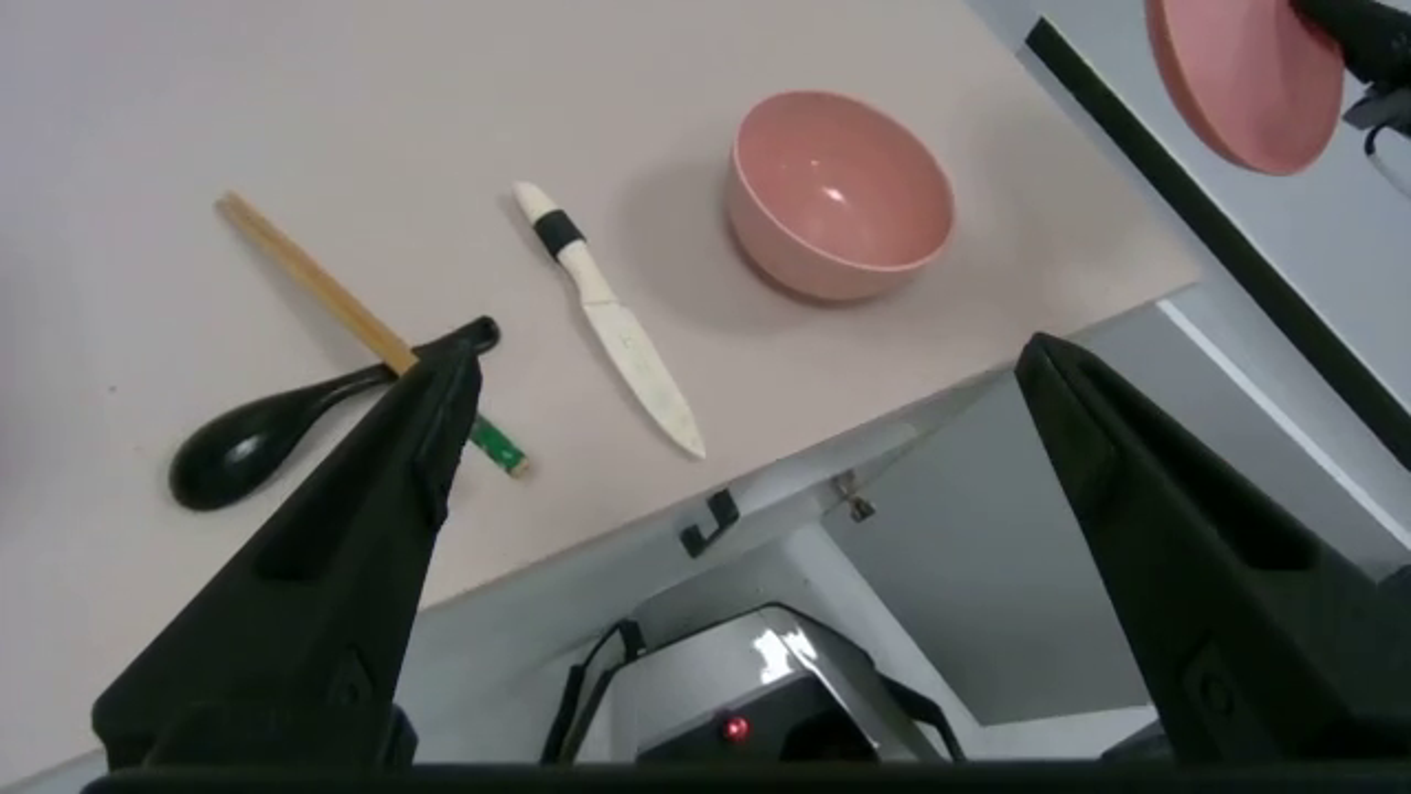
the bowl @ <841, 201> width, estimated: 143 mm
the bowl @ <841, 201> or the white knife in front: the white knife
